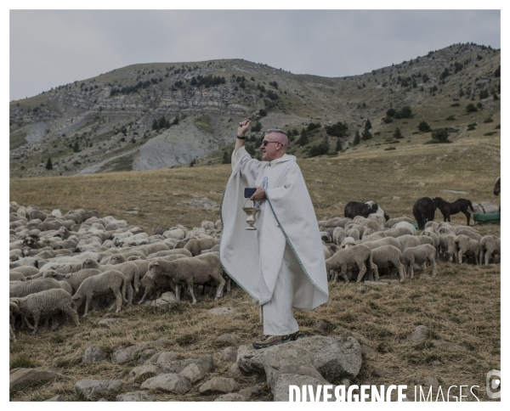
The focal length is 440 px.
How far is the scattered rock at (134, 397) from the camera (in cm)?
437.5
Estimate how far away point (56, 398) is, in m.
4.535
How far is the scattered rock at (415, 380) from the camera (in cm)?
478.1
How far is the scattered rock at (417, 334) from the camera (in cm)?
610.2
